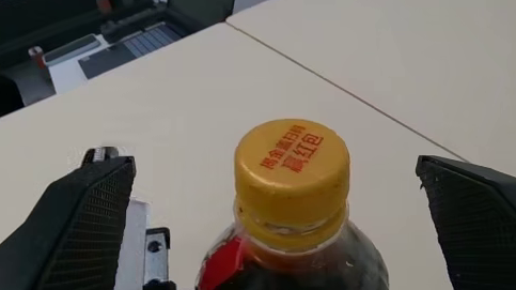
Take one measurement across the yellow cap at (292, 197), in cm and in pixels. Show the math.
Physical size ≈ 3.0 cm
Edge pixels: (292, 119), (292, 249)
Apparent size = 249 - 119 = 130 px
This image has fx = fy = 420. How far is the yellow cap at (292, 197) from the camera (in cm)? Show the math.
Depth = focal length × physical size / apparent size = 420 × 3.0 / 130 = 9.7 cm
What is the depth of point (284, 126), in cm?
10.0
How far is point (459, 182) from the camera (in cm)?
8.5
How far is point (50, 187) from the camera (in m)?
0.08
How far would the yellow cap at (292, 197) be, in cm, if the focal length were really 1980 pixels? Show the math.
Depth = focal length × physical size / apparent size = 1980 × 3.0 / 130 = 45.7 cm
